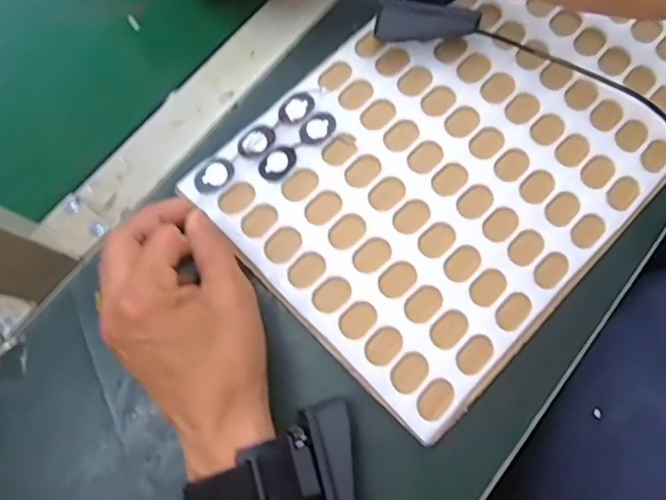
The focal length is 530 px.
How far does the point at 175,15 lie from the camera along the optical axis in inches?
16.32

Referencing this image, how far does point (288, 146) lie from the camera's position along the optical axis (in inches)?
14.62

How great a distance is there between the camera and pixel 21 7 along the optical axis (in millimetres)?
408

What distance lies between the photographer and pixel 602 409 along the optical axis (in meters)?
0.292

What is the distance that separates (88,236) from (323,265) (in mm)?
167

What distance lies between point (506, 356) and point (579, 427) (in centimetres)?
5.7

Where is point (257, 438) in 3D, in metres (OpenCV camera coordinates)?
(-0.040, 0.099, 0.283)

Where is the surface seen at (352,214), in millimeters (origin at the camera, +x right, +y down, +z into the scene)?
(13, -25, 362)

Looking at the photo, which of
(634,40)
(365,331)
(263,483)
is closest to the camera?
(263,483)

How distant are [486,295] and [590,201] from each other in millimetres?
101

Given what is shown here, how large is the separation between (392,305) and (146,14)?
29.9 centimetres

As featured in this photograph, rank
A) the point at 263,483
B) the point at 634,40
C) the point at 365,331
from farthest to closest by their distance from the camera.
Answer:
the point at 634,40, the point at 365,331, the point at 263,483

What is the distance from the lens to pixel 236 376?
283 mm

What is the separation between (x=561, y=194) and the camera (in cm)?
36.7

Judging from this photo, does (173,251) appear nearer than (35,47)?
Yes

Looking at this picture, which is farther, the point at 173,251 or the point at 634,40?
the point at 634,40

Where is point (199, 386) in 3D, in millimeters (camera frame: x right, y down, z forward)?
(-69, 70, 278)

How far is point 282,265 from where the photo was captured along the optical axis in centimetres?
35.3

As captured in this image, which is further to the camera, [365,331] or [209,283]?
[365,331]

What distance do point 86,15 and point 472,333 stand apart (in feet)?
1.239

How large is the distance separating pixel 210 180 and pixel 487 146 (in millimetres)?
199

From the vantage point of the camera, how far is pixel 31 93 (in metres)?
0.387

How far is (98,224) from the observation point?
1.223 feet
